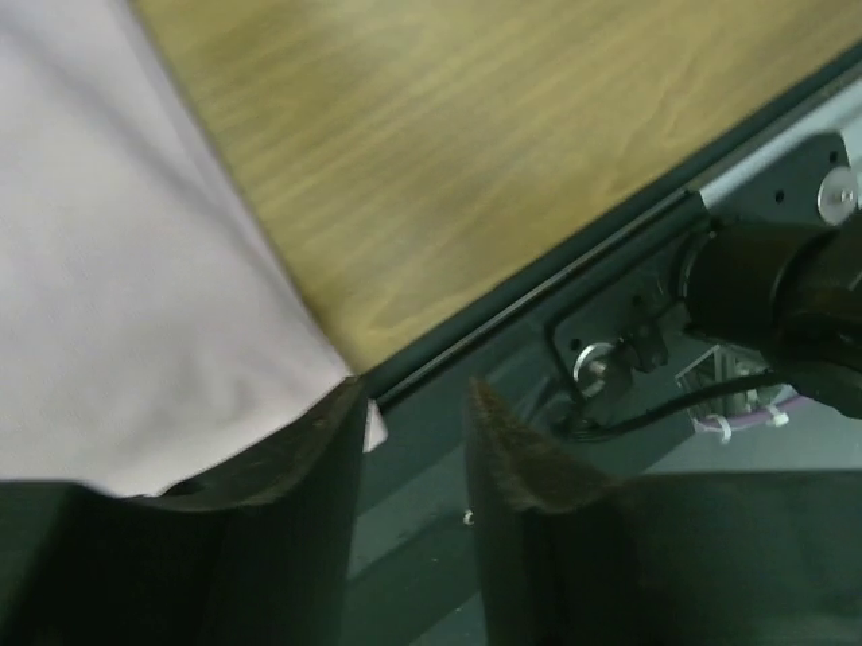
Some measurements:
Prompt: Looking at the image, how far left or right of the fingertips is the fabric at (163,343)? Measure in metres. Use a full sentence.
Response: Taken left-right from the claw, the fabric at (163,343) is located 0.105 m left.

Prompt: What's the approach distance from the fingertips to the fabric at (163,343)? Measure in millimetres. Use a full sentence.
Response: The approach-axis offset between the TCP and the fabric at (163,343) is 49 mm.

